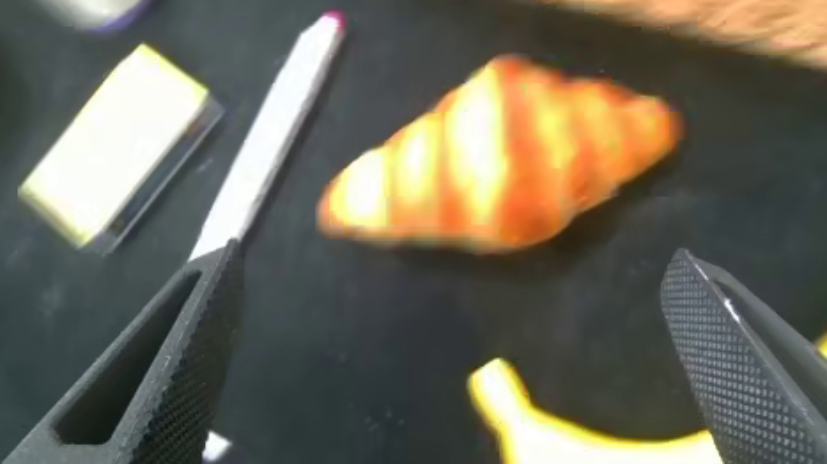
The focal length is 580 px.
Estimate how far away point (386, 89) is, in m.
0.295
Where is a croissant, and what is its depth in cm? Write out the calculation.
Position in the image: (530, 144)
Endpoints: (444, 97), (546, 238)
Apparent size = sqrt((546 - 444)^2 + (238 - 97)^2) = 174 px
Real size ≈ 7.4 cm
Depth = focal length * real size / apparent size = 580 * 7.4 / 174 = 24.7 cm
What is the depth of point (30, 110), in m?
0.350
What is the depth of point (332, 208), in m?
0.270
